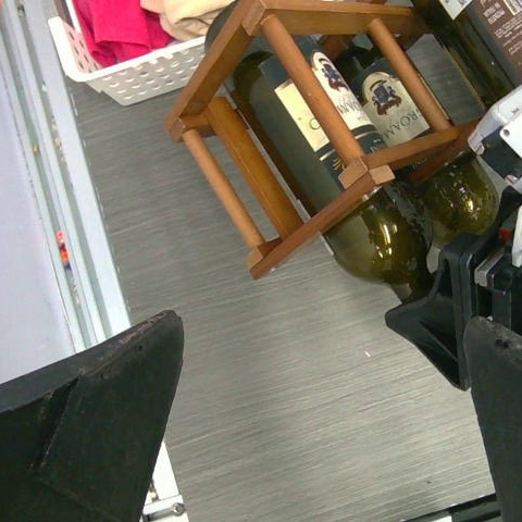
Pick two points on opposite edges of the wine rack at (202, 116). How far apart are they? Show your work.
True size ≈ 16.4 cm
Edges: (200, 167), (402, 49)
Apparent size = √((402 - 200)² + (167 - 49)²) = 234 px
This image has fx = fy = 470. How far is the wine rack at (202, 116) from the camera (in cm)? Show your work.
Distance = focal length · true size / apparent size = 470 · 16.4 / 234 = 32.9 cm
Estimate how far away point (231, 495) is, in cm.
46.8
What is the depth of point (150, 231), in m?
0.487
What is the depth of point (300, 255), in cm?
48.3
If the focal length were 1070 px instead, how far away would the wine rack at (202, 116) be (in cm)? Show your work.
Distance = focal length · true size / apparent size = 1070 · 16.4 / 234 = 75.0 cm
